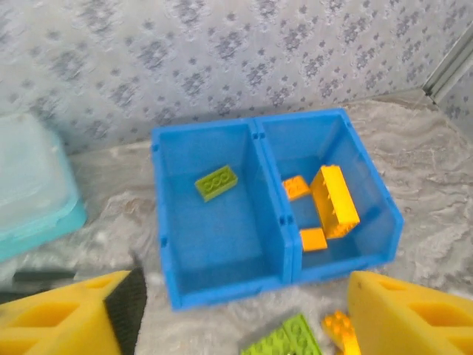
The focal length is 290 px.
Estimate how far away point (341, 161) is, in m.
0.473
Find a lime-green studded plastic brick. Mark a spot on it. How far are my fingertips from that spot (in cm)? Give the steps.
Where the fingertips would meet: at (244, 287), depth ~ 9.3 cm
Lime-green studded plastic brick: at (214, 184), depth ~ 47.6 cm
Forward = object depth - fingertip depth = 47.6 - 9.3 = 38.3 cm
Right of the fingertips ~ -4.3 cm
Down from the fingertips ~ -2.4 cm
Total distance = sqrt(forward**2 + right**2 + down**2) = sqrt(38.3**2 + (-4.3)**2 + (-2.4)**2) = 38.6 cm
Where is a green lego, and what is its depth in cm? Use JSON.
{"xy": [293, 339], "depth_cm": 37.9}
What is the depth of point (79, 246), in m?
0.428
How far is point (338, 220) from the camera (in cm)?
41.4
